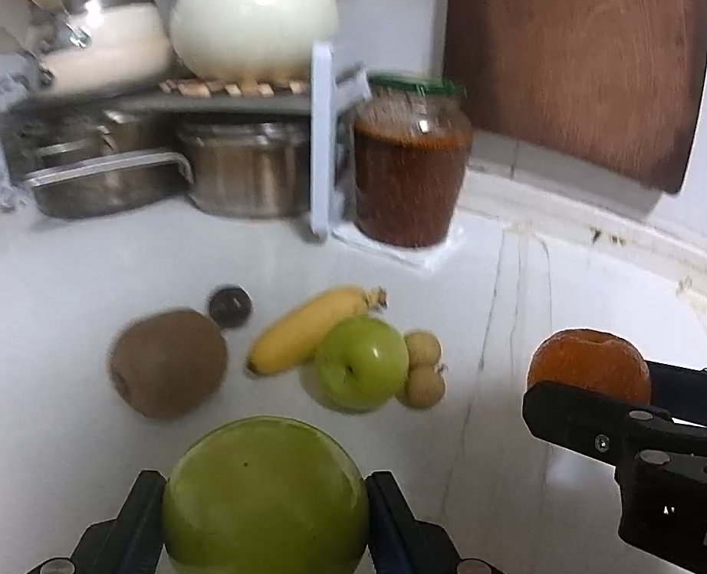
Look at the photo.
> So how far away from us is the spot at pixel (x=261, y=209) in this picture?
Maybe 435 millimeters.
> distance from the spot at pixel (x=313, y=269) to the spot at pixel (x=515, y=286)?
About 170 millimeters apart.
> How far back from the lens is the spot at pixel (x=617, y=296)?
Maybe 397 millimeters.
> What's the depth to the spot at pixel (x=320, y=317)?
I'd estimate 271 millimeters.
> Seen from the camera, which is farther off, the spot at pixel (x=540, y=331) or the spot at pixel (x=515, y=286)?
Probably the spot at pixel (x=515, y=286).
